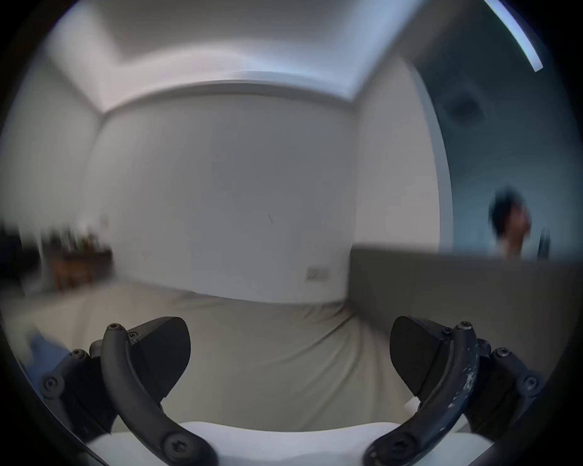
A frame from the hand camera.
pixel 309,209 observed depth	1365 mm
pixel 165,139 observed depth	1234 mm
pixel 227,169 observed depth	1304 mm
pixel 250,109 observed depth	1332 mm
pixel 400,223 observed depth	809 mm
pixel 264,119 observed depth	1344 mm
